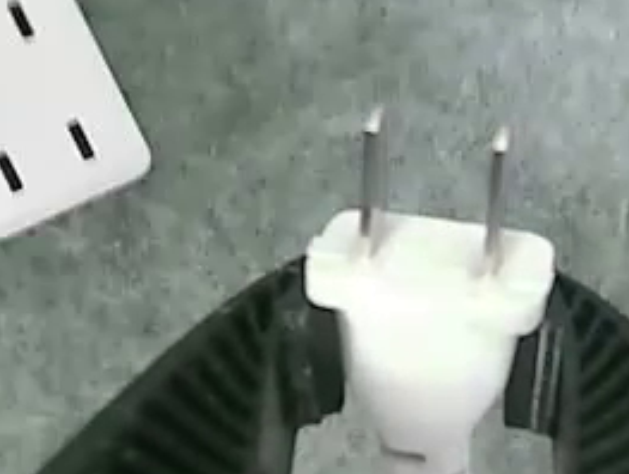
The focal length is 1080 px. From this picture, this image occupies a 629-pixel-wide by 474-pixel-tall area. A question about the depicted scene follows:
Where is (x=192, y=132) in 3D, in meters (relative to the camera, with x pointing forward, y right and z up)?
(0.202, -0.022, 0.019)

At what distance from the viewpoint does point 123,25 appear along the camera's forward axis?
0.199 m

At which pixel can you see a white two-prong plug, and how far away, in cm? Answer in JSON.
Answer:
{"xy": [424, 374], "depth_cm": 11.7}

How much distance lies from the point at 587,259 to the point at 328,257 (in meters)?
0.113

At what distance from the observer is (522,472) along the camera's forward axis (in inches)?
8.61

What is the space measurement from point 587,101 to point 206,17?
0.077m

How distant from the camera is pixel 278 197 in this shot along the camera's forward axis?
0.206 m

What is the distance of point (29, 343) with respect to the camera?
0.662ft

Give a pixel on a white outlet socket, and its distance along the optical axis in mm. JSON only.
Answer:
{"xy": [3, 87], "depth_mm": 180}

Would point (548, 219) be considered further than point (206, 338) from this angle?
Yes

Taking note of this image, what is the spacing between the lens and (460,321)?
0.377 feet

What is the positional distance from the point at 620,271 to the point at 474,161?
0.129ft

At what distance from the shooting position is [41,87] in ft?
0.592

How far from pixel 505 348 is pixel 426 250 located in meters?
0.014

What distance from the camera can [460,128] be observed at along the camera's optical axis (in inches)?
8.26

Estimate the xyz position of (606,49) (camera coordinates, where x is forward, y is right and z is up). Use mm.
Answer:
(213, 59, 38)

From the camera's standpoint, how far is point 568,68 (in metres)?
0.212

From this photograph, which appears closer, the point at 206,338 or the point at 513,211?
the point at 206,338
